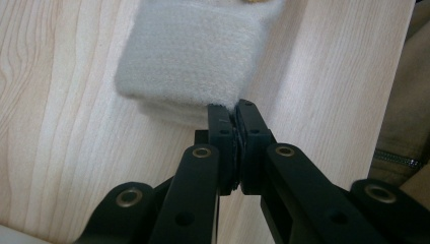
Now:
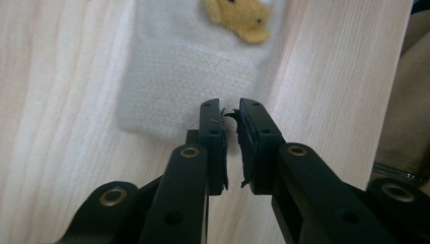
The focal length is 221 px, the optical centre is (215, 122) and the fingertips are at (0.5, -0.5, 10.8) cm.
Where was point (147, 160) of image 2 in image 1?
[158, 141]
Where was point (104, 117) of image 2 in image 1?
[119, 103]
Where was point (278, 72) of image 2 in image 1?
[282, 59]
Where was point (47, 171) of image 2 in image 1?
[69, 151]
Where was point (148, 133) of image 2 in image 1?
[159, 116]
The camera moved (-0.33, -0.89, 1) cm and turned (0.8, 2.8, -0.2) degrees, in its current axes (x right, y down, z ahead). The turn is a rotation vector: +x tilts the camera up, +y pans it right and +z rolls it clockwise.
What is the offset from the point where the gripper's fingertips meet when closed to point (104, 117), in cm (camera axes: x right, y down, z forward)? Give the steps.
Same point in image 1: (119, 103)
Lens distortion: small
Without the rotation = (119, 103) rotated by (-0.8, -2.8, 0.2) degrees = (106, 105)
Parallax in y = 105 − 117 = -12 px
Pixels from centre = 105 − 122 = -17 px
Depth = (focal length × move down − pixels from centre × move ahead) / parallax = (221 × (-0.89) − (-17) × 1) / (-12) = (-196.69 − (-17)) / (-12) = -179.69 / (-12) = 15.0 cm
Right of the camera = (x − centre x) × depth / focal length = (104 − 215) × 15.0 / 221 = -7.5 cm
Down from the camera = (y − centre y) × depth / focal length = (117 − 122) × 15.0 / 221 = -0.3 cm
From the fingertips = (right, down, depth) − fingertips = (-7.5, -0.3, 15.0) − (0.5, -0.5, 10.8) = (-8.0, 0.2, 4.2) cm
Would the fingertips close on that exact spot? no
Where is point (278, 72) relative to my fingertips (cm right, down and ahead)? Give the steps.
Same point in image 1: (282, 59)
Lens distortion: small
Without the rotation = (282, 59) rotated by (-0.8, -2.8, 0.2) degrees = (270, 63)
Parallax in y = 63 − 72 = -9 px, too small to triangulate
Depth by eye ≈ 16.1 cm
Right of the camera = (x − centre x) × depth / focal length = (278 − 215) × 16.1 / 221 = 4.6 cm
Down from the camera = (y − centre y) × depth / focal length = (72 − 122) × 16.1 / 221 = -3.6 cm
From the fingertips = (right, down, depth) − fingertips = (4.6, -3.6, 16.1) − (0.5, -0.5, 10.8) = (4.1, -3.1, 5.3) cm
Would the fingertips close on that exact spot? no
